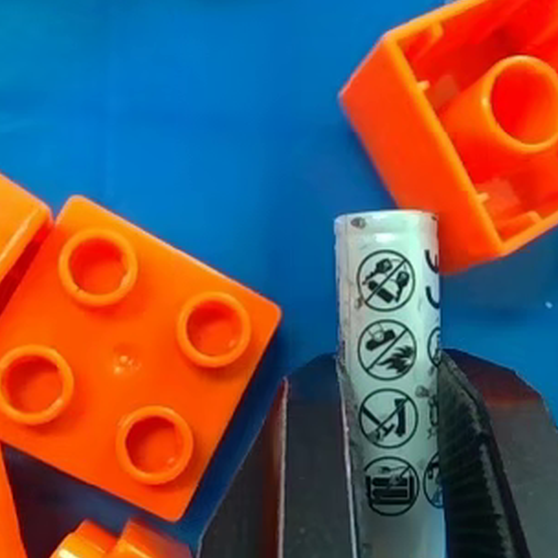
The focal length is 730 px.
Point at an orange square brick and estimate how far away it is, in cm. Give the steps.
Position in the image: (114, 366)
Edges: (8, 303), (231, 414)
Size in pixels = √((231 - 8)² + (414 - 303)²) = 249 px
True size ≈ 3.3 cm
Depth = focal length × true size / size in pixels = 730 × 3.3 / 249 = 9.7 cm
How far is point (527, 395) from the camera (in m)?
0.082
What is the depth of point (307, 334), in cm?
11.4
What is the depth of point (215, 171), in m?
0.112
